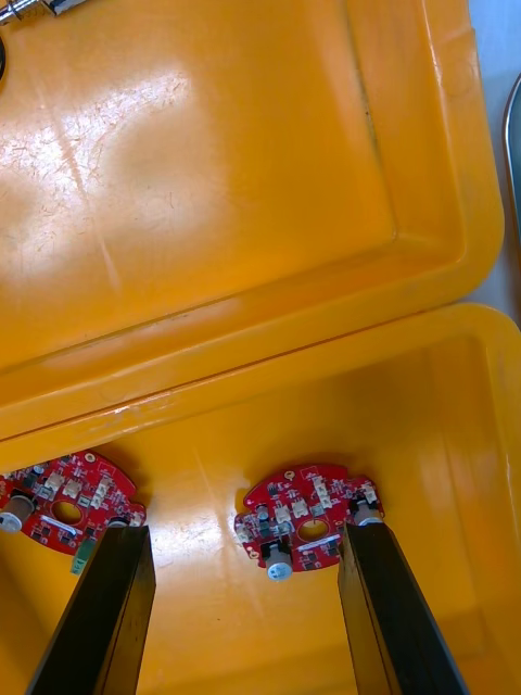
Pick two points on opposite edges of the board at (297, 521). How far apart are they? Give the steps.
Real span ≈ 9.0 cm
Opposite edges: (240, 543), (376, 492)
Span in the image = √((376 − 240)² + (543 − 492)²) = 145 px
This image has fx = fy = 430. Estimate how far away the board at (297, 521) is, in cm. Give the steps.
Distance = focal length × real span ÷ span in the image = 430 × 9.0 ÷ 145 = 26.7 cm
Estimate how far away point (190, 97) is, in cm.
20.9
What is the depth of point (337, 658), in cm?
30.9
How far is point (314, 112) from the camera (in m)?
0.211
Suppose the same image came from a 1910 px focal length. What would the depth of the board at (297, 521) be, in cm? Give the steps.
Distance = focal length × real span ÷ span in the image = 1910 × 9.0 ÷ 145 = 118.6 cm
